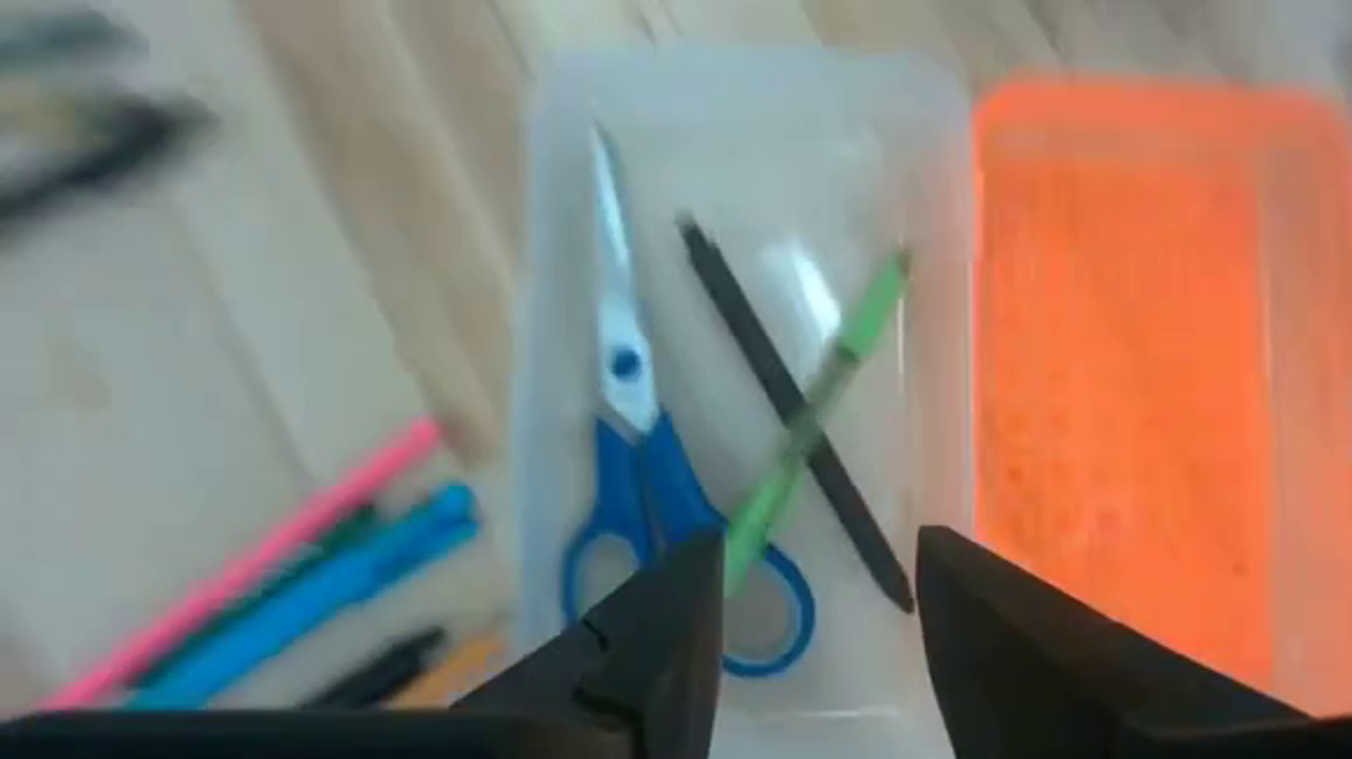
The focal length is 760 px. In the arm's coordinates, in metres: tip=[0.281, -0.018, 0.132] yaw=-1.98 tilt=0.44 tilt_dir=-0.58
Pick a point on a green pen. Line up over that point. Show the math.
Green pen: at (806, 433)
Going straight down, the gripper lands at: (748, 513)
Error right in the image ≈ 0.019 m
Error up in the image ≈ 0.026 m
Image right, in the arm's axes = (cos(yaw), sin(yaw)) = (cos(-1.98), sin(-1.98)) = (-0.398, -0.917)
Image up, in the arm's axes = (-sin(yaw), cos(yaw)) = (0.917, -0.398)
Move = error right × image right + error up × image up = 0.019 × (-0.398, -0.917) + 0.026 × (0.917, -0.398) = (0.016, -0.028) m
Goal = tip + move = (0.281, -0.018) + (0.016, -0.028) = (0.297, -0.046) m
Distance to move = √(0.016² + (-0.028)²) = 0.032 m
Lined up before moving (within 0.02 m)? 0.032 ≥ 0.02, so no
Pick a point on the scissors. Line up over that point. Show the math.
Scissors: at (643, 479)
Going straight down, the gripper lands at: (748, 513)
Error right in the image ≈ -0.033 m
Error up in the image ≈ 0.011 m
Image right, in the arm's axes = (cos(yaw), sin(yaw)) = (cos(-1.98), sin(-1.98)) = (-0.398, -0.917)
Image up, in the arm's axes = (-sin(yaw), cos(yaw)) = (0.917, -0.398)
Move = error right × image right + error up × image up = -0.033 × (-0.398, -0.917) + 0.011 × (0.917, -0.398) = (0.023, 0.026) m
Goal = tip + move = (0.281, -0.018) + (0.023, 0.026) = (0.304, 0.008) m
Distance to move = √(0.023² + 0.026²) = 0.035 m
Lined up before moving (within 0.02 m)? 0.035 ≥ 0.02, so no
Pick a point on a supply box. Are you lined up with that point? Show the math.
Supply box: at (748, 398)
Going straight down, the gripper lands at: (748, 513)
Error right in the image ≈ 0.000 m
Error up in the image ≈ 0.038 m
Image right, in the arm's axes = (cos(yaw), sin(yaw)) = (cos(-1.98), sin(-1.98)) = (-0.398, -0.917)
Image up, in the arm's axes = (-sin(yaw), cos(yaw)) = (0.917, -0.398)
Move = error right × image right + error up × image up = 0.000 × (-0.398, -0.917) + 0.038 × (0.917, -0.398) = (0.035, -0.015) m
Goal = tip + move = (0.281, -0.018) + (0.035, -0.015) = (0.316, -0.033) m
Distance to move = √(0.035² + (-0.015)²) = 0.038 m
Lined up (within 0.02 m)? 0.038 ≥ 0.02, so no
